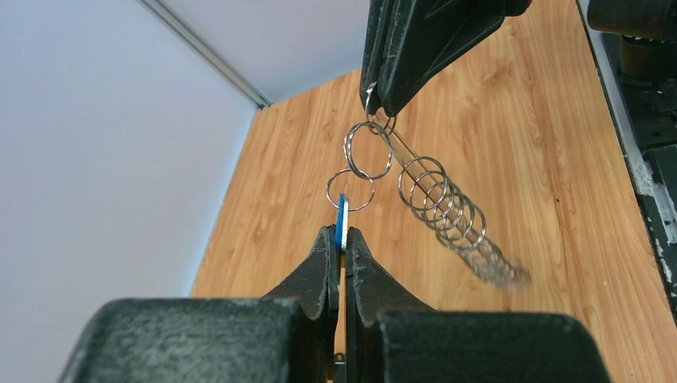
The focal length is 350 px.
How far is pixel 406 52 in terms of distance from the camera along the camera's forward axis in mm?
134

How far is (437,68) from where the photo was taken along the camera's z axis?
152 mm

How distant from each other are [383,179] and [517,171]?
0.19 metres

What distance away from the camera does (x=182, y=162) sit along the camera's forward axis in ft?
2.42

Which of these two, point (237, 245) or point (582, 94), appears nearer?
point (582, 94)

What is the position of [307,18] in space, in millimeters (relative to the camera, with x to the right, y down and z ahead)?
(-78, -373, 727)

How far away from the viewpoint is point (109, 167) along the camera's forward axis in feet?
2.02

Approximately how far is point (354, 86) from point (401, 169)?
0.27 m

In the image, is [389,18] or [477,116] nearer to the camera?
[389,18]

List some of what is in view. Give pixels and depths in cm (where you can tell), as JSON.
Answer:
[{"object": "silvery keyring", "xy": [369, 148]}, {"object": "blue-headed key", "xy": [342, 216], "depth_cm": 12.8}]

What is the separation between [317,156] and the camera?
66.0 cm

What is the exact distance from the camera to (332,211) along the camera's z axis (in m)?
0.56

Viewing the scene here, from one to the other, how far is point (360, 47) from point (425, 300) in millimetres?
586

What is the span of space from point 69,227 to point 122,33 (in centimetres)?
39.2

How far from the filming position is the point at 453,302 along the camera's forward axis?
385 mm

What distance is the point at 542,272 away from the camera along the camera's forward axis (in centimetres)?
35.0

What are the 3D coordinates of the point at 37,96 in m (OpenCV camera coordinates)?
(-0.491, -0.158, 0.547)

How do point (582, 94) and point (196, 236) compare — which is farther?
point (196, 236)
